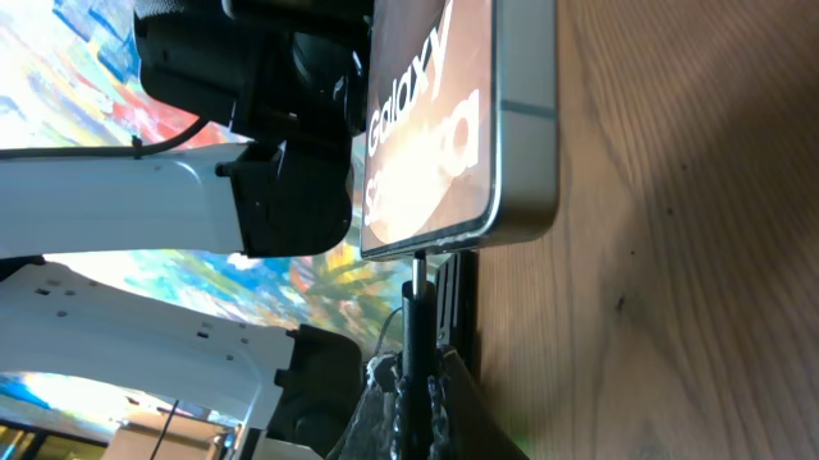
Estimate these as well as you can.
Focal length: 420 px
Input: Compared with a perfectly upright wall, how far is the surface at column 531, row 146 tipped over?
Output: Roughly 18 deg.
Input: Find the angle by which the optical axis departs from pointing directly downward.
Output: Roughly 74 deg.
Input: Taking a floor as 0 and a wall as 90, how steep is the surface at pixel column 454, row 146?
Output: Roughly 19 deg.
